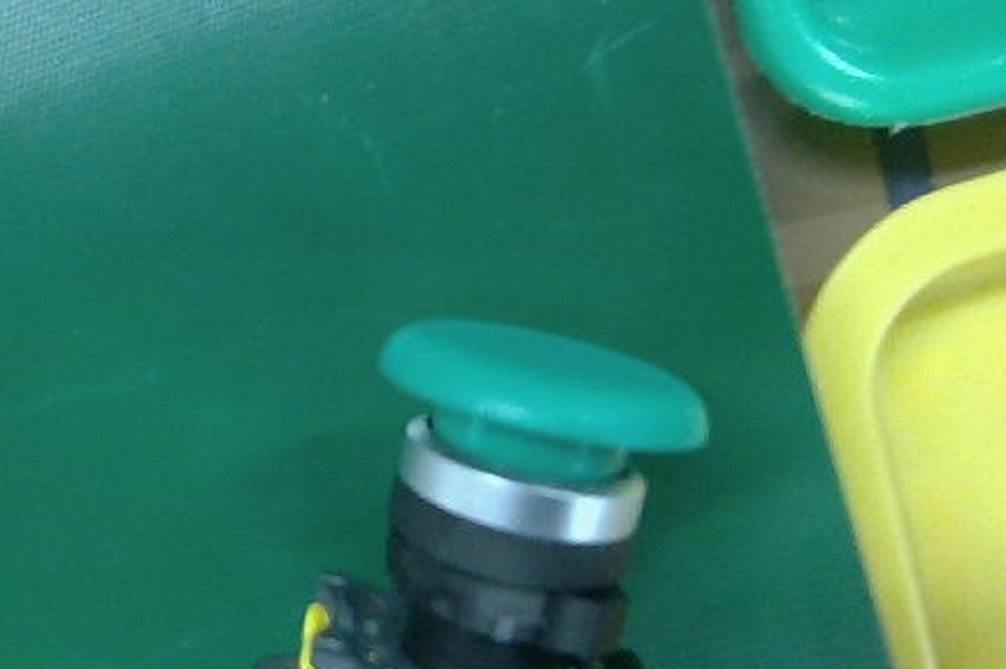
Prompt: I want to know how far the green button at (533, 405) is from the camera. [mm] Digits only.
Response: 129

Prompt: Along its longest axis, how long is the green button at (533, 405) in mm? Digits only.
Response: 42

